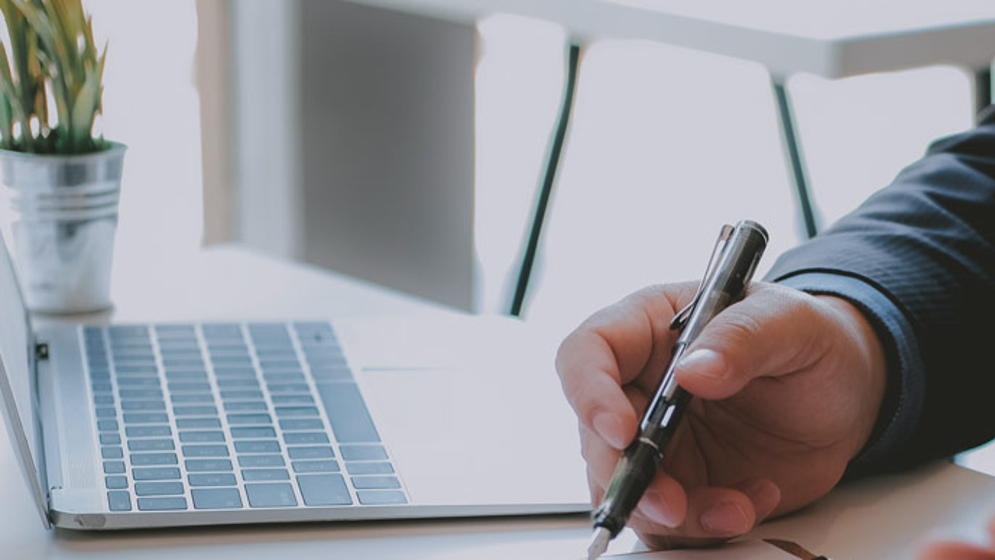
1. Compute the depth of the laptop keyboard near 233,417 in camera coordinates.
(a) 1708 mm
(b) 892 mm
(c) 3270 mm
(b)
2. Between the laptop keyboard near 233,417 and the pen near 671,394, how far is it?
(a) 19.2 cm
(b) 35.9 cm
(a)
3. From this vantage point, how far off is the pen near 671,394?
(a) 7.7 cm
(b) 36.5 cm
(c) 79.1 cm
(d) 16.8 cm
(c)
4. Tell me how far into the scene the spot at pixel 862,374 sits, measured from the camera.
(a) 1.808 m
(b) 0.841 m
(b)
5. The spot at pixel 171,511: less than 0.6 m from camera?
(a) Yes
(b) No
(b)
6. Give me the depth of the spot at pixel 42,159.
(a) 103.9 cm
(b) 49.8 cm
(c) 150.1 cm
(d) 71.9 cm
(a)
